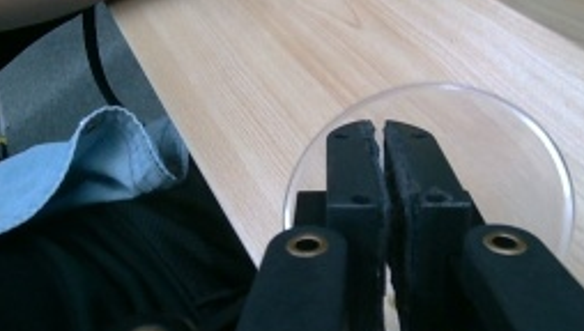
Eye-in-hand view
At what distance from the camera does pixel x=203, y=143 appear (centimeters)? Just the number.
29.2
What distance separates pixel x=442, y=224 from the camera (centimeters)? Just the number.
7.6
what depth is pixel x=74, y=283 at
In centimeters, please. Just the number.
27.7
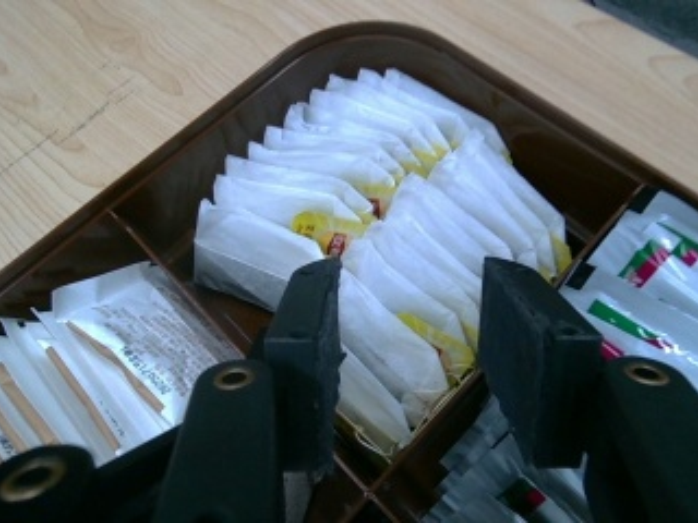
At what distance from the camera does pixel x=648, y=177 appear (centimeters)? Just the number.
14.2
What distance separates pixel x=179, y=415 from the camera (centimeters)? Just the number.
14.5
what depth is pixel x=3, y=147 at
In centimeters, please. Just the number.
26.1
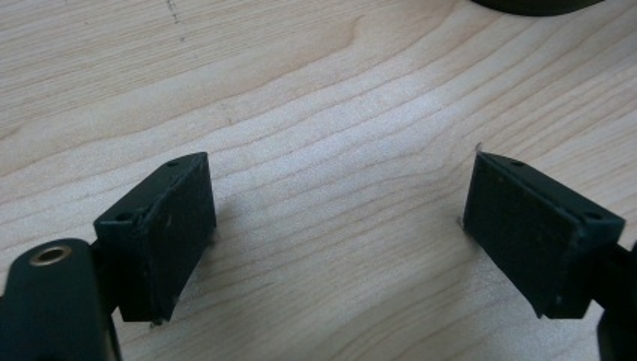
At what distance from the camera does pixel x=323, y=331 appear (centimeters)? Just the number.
9.0
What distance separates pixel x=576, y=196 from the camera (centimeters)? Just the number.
6.5
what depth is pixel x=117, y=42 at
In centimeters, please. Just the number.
13.1
